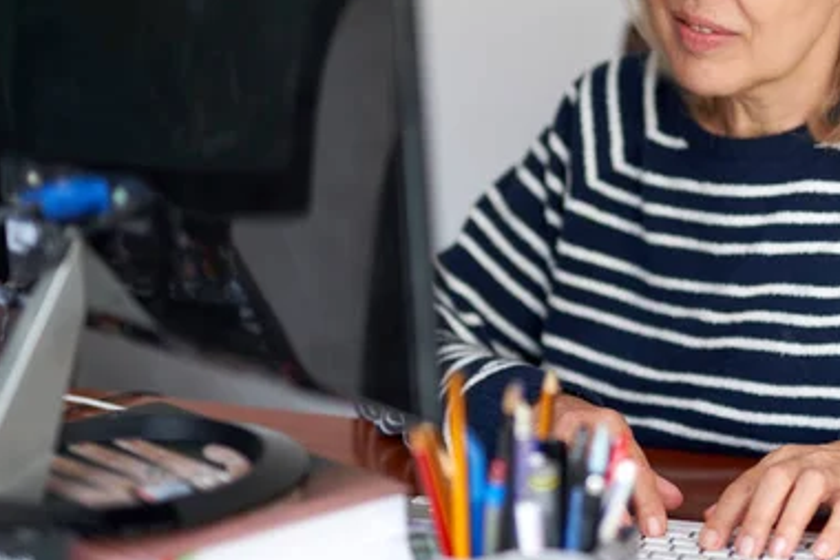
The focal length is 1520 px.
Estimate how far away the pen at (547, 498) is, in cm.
76.5
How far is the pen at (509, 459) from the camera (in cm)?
77.4
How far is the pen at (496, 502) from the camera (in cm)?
76.6
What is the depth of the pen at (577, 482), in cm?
77.7
